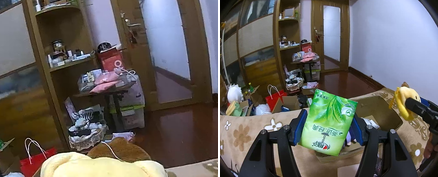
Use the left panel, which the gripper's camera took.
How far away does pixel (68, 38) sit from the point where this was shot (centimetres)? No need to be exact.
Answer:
147 centimetres
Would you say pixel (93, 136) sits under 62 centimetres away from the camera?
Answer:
no
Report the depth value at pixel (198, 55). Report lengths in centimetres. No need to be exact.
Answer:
182 centimetres
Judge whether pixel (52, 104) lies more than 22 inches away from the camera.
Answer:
yes
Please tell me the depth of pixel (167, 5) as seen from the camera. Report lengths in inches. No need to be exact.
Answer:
70 inches
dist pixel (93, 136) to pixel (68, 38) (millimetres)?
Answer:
817 millimetres
